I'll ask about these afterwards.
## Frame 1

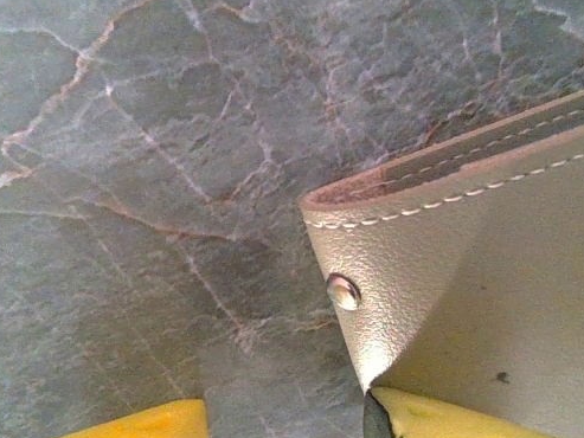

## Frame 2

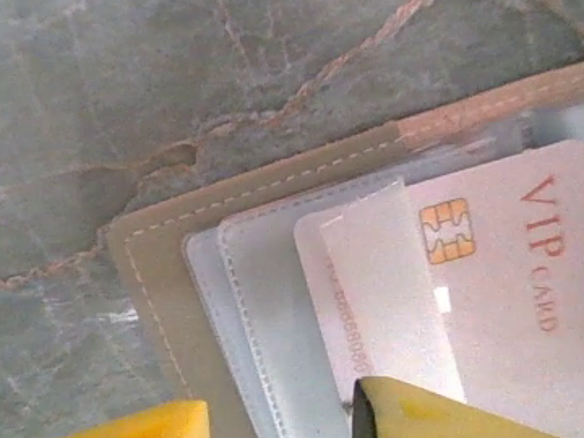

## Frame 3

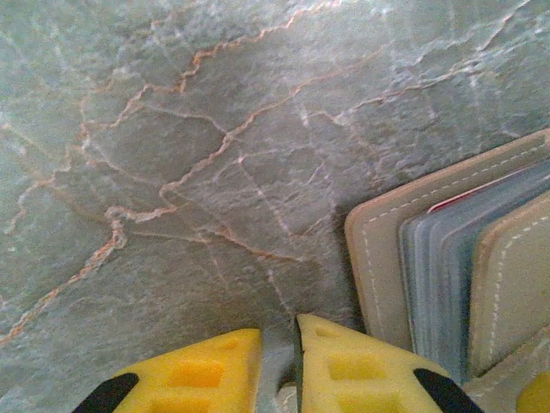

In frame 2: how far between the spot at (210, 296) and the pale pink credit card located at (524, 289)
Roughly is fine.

roughly 6 cm

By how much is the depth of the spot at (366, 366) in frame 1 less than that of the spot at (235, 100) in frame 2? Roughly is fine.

3 cm

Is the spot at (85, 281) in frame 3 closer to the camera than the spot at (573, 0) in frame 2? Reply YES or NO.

YES

